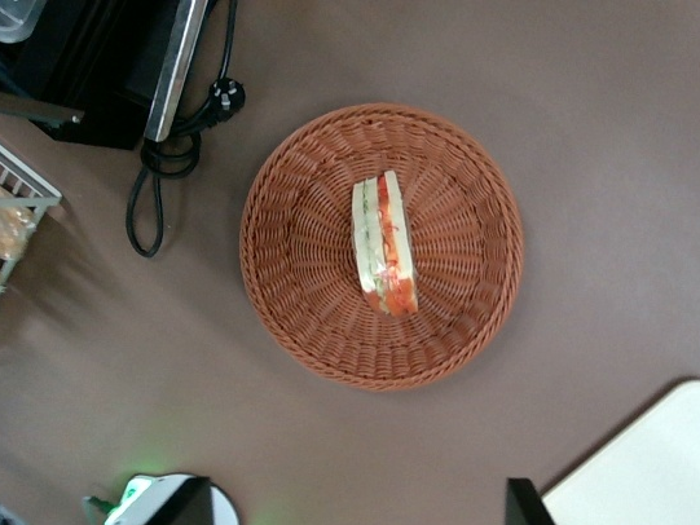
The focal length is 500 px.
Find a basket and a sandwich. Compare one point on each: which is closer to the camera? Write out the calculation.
Basket: pixel (289, 305), depth: about 56.0 cm
Sandwich: pixel (386, 243), depth: about 47.2 cm
Compare the depths: 47.2 < 56.0
Answer: sandwich
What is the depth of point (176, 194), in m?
0.588
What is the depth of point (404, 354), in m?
0.563
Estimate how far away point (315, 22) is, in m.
0.528
